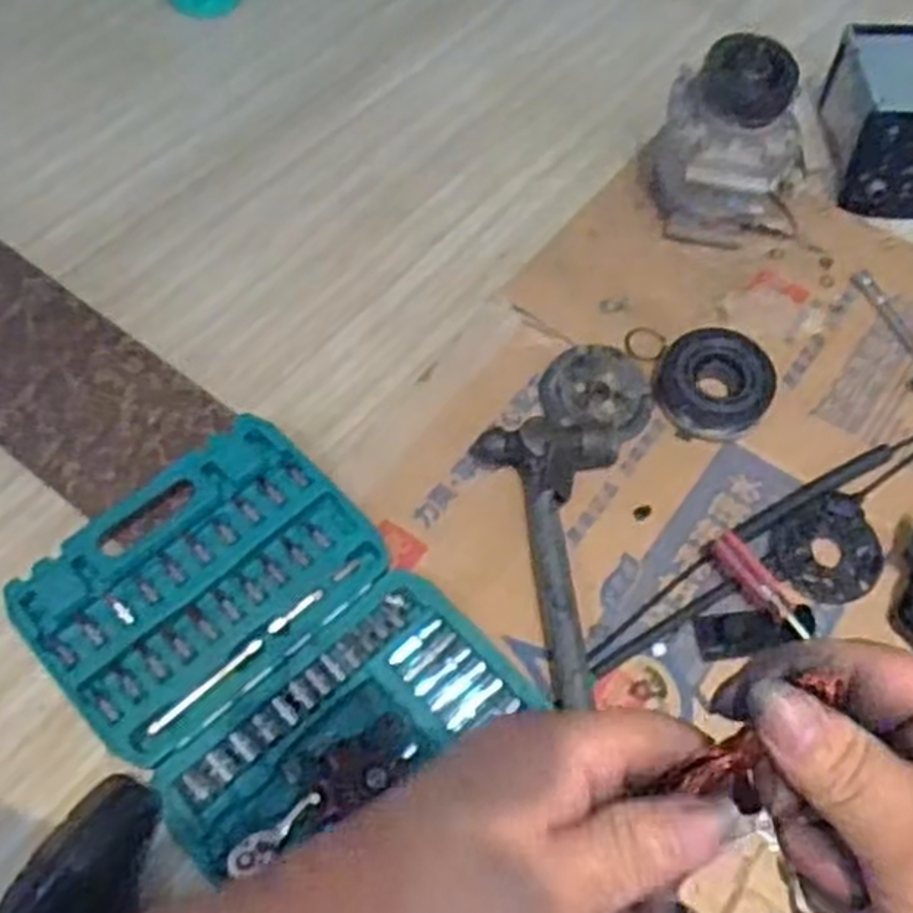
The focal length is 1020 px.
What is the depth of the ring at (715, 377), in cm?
94.5
